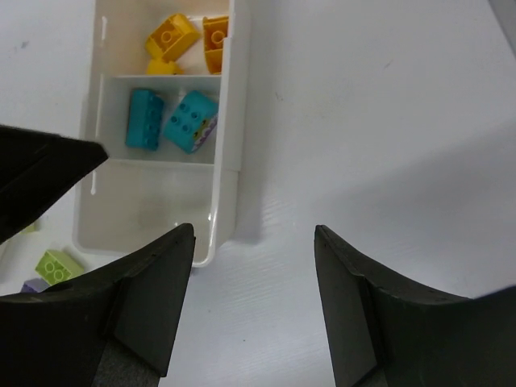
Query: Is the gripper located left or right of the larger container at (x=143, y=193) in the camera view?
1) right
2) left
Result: 1) right
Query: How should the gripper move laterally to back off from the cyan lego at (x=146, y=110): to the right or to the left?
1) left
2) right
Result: 2) right
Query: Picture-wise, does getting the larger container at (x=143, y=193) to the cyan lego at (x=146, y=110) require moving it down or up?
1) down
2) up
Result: 2) up
